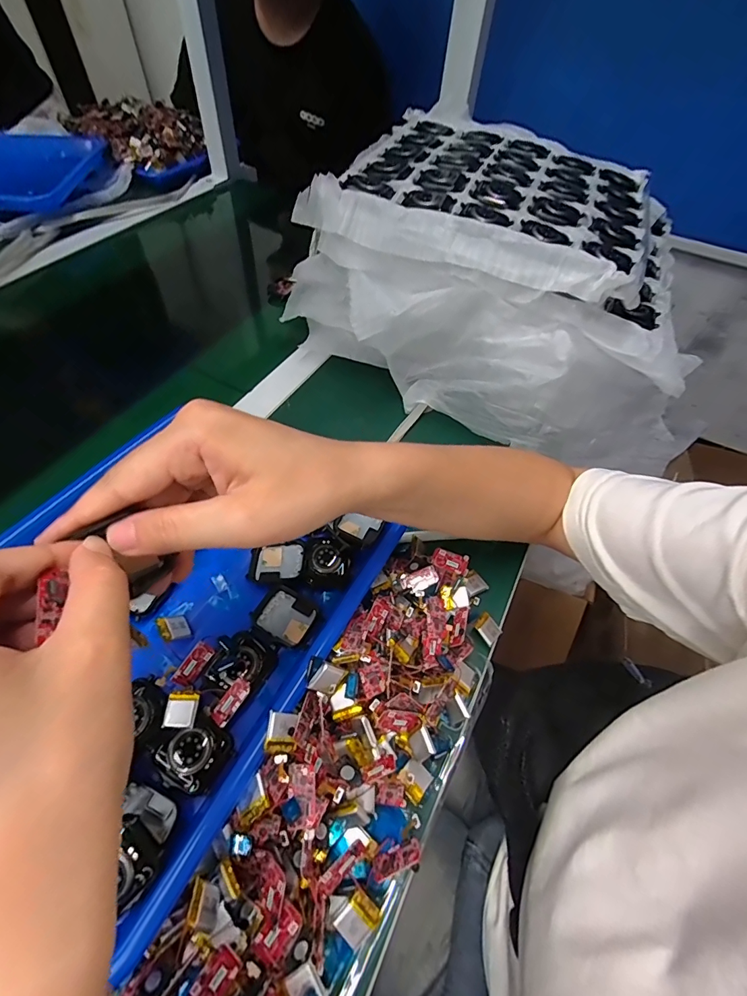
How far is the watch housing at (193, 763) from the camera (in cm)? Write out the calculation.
Opposite edges: (211, 721), (168, 787)
Actual size ~ 4.7 cm
Size in the image = sqrt((211 - 168)**2 + (787 - 721)**2) = 79 px
Focal length ~ 420 px
Distance from the camera = focal length * actual size / size in the image = 420 * 4.7 / 79 = 25.0 cm
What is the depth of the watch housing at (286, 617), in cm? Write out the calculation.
Opposite edges: (261, 602), (310, 632)
Actual size ~ 4.1 cm
Size in the image = sqrt((310 - 261)**2 + (632 - 602)**2) = 57 px
Distance from the camera = focal length * actual size / size in the image = 420 * 4.1 / 57 = 30.2 cm
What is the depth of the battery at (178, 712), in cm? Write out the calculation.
Opposite edges: (162, 726), (198, 694)
Actual size ~ 3.1 cm
Size in the image = sqrt((198 - 162)**2 + (726 - 694)**2) = 48 px
Distance from the camera = focal length * actual size / size in the image = 420 * 3.1 / 48 = 27.1 cm
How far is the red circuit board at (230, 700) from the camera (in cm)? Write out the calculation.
Opposite edges: (248, 680), (215, 724)
Actual size ~ 3.4 cm
Size in the image = sqrt((248 - 215)**2 + (724 - 680)**2) = 55 px
Distance from the camera = focal length * actual size / size in the image = 420 * 3.4 / 55 = 26.0 cm
